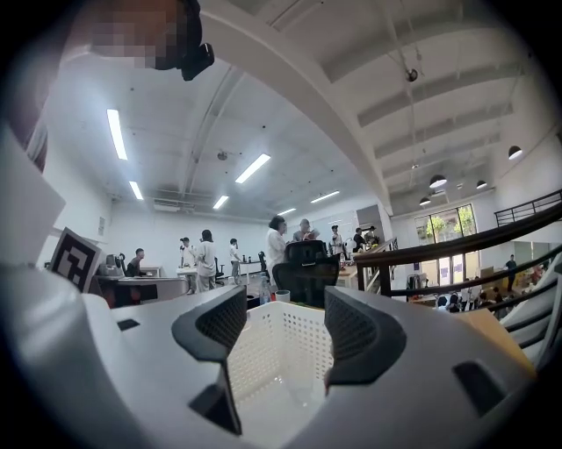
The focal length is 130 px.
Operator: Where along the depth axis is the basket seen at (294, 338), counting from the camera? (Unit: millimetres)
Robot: About 279 mm.
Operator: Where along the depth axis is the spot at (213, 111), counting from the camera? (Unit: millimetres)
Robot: About 1778 mm.
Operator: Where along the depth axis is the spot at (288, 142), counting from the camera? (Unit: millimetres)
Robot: About 3002 mm.
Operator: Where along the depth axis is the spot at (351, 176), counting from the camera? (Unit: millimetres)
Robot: About 4774 mm.
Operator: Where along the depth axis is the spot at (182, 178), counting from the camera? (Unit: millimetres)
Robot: About 3343 mm.
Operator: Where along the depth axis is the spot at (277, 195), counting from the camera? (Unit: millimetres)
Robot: About 5971 mm.
